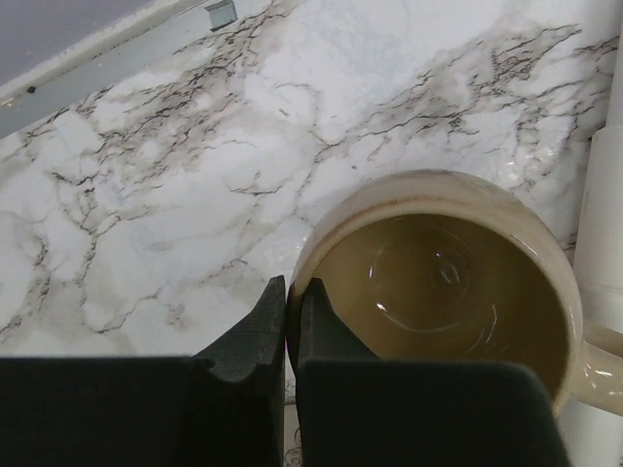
### Is the spot at (x=119, y=341) nearer the camera than the beige mug at (x=438, y=282), or is it the reverse? Reply in plain English.
Between the spot at (x=119, y=341) and the beige mug at (x=438, y=282), the one more in the foreground is the beige mug at (x=438, y=282).

### I'd like the distance from the camera to the spot at (x=533, y=175). Reply in plain English.
The photo places the spot at (x=533, y=175) at a depth of 0.194 m.

### What depth would a depth sensor at the camera report for the spot at (x=387, y=31)? Reply in plain English.
From the viewpoint of this photo, the spot at (x=387, y=31) is 0.199 m away.

### The spot at (x=387, y=31) from the beige mug at (x=438, y=282), distance? Reply in plain English.
The distance from the spot at (x=387, y=31) to the beige mug at (x=438, y=282) is 0.125 m.

### I need to know: is the spot at (x=267, y=66) nearer the camera than the spot at (x=605, y=236) is?
no

### which one is more distant the spot at (x=614, y=225) or the spot at (x=534, y=342)
Reply in plain English.
In terms of distance to the camera, between the spot at (x=614, y=225) and the spot at (x=534, y=342) the larger belongs to the spot at (x=614, y=225).

